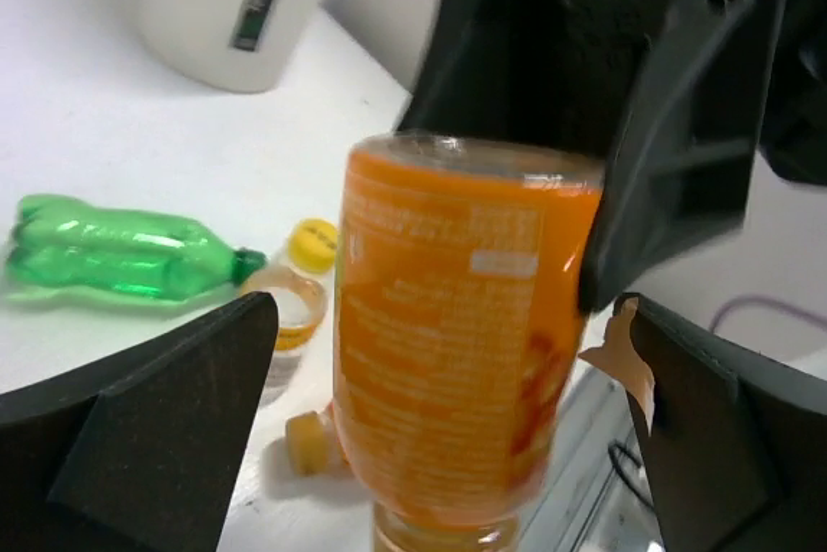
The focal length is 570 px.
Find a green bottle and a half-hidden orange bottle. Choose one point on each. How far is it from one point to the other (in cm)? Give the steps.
Green bottle: at (72, 242), depth ≈ 36.1 cm
Half-hidden orange bottle: at (458, 320), depth ≈ 11.8 cm
Offset in the image plane ≈ 25.4 cm
Depth offset = 36.1 - 11.8 = 24.3 cm
Distance = √(offset in the image plane² + depth offset²) = √(25.4² + 24.3²) = 35.2 cm
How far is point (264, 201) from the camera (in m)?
0.539
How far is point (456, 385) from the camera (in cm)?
12.4
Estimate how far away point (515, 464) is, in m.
0.131
